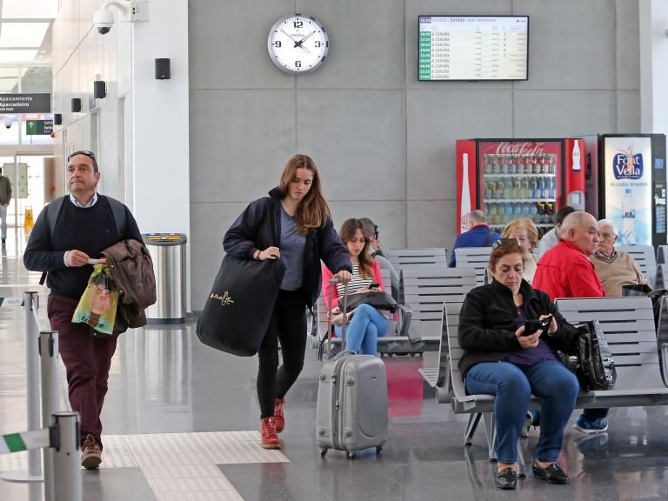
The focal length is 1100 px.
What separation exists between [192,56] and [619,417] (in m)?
7.87

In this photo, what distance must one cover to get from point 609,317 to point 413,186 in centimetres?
768

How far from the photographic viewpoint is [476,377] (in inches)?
225

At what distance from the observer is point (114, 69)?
15.5 meters

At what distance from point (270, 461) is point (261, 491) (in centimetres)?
62

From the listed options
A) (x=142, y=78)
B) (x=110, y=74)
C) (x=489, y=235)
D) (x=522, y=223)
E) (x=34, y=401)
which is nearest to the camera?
(x=34, y=401)

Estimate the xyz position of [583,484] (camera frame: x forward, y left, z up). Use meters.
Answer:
(5.46, -1.23, -1.15)

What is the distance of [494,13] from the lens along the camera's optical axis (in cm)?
1406

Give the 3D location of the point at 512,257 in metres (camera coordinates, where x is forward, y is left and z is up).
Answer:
(5.70, -0.92, -0.03)

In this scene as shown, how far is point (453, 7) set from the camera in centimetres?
1394

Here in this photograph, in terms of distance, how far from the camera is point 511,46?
46.1 ft

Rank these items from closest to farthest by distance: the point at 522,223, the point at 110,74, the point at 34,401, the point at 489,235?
1. the point at 34,401
2. the point at 522,223
3. the point at 489,235
4. the point at 110,74

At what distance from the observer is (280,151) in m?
13.6

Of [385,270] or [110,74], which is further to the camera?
[110,74]

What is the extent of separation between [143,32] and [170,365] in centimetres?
514

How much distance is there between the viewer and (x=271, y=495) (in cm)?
518

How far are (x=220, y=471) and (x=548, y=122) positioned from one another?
9.69m

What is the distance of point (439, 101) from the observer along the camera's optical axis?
13936mm

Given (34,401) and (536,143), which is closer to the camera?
(34,401)

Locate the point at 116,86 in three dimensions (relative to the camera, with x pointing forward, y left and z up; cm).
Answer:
(1519, 301, 227)

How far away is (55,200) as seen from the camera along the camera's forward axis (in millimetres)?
5768

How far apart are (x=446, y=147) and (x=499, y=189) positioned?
2.79 ft

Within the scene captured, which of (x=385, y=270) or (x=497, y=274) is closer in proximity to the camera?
(x=497, y=274)
